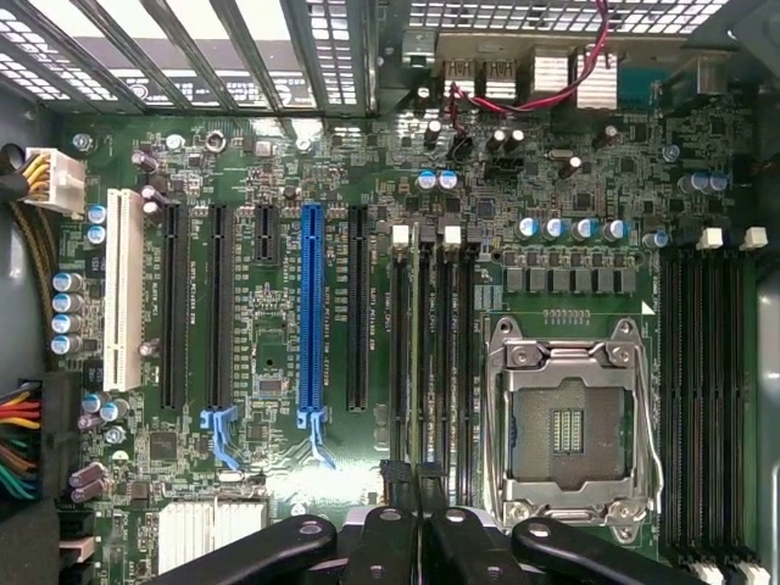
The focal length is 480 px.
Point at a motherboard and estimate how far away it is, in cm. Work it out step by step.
Location: (326, 304)
Edges: (60, 351), (665, 333)
Span in pixels = √((665 − 60)² + (351 − 333)²) = 605 px
Physical span ≈ 27.2 cm
Depth = focal length × physical span / span in pixels = 480 × 27.2 / 605 = 21.6 cm
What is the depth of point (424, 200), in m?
0.221
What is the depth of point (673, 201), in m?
0.223
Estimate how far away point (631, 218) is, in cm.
22.3
